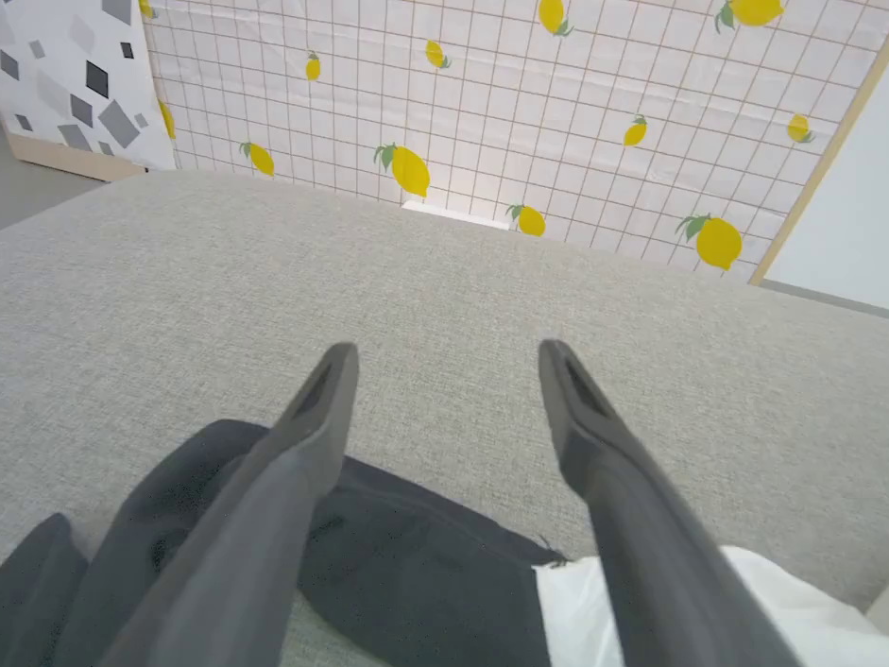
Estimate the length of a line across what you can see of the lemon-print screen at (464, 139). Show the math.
Real size ≈ 119.2 cm
Opposite edges: (177, 139), (830, 139)
Apparent size = 830 - 177 = 653 px
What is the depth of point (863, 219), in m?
0.852
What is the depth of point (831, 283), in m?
0.933
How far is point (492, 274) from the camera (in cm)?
33.3
